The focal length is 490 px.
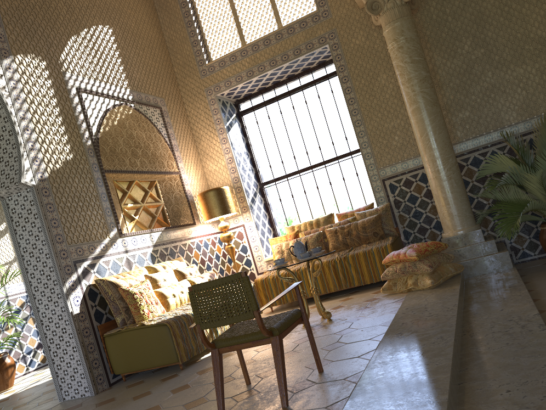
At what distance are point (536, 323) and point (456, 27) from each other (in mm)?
6450

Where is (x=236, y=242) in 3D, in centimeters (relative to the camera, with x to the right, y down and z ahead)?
(-86, 88, 1136)

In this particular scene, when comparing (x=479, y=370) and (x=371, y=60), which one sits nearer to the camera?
(x=479, y=370)

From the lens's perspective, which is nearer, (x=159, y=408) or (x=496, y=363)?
(x=496, y=363)

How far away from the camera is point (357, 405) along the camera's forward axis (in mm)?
3619

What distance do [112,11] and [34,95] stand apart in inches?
138

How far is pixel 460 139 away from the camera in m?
9.44

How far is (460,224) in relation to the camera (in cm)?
864

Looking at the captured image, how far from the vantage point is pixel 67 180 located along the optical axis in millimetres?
7570

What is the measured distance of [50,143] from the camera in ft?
24.6

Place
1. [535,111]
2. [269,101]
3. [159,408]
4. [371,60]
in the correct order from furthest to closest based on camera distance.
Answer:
[269,101], [371,60], [535,111], [159,408]

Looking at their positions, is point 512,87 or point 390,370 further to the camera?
point 512,87

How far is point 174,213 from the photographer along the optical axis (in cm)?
1026

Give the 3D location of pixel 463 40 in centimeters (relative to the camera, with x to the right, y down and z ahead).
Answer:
(359, -309, 936)

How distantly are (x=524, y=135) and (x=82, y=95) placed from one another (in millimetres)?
7967

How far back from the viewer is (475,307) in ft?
20.3

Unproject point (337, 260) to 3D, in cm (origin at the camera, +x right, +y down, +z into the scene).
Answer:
(122, 104, 909)

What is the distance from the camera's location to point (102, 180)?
326 inches

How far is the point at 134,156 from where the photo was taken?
30.5 ft

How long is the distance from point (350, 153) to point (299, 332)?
17.8 feet

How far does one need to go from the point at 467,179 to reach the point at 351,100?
9.27 ft

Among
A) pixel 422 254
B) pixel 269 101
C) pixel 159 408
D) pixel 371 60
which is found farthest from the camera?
pixel 269 101

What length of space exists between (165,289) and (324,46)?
6.05 m
